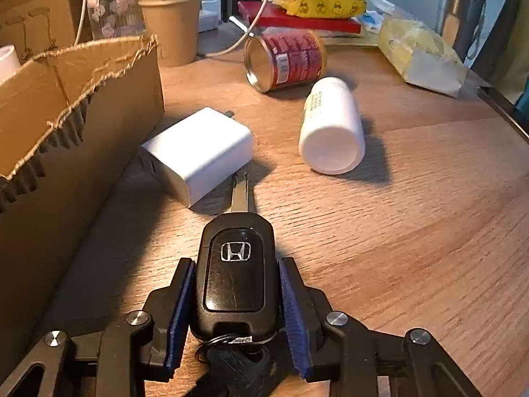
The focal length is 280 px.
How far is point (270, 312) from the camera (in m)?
0.096
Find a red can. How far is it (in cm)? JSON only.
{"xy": [281, 58], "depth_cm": 22.3}
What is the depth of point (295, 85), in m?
0.270
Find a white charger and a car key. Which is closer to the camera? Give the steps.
White charger: pixel (208, 146), depth ≈ 16.3 cm
Car key: pixel (236, 295), depth ≈ 10.1 cm
Comparison: 10.1 < 16.3
Closer: car key
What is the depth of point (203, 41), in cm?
36.3
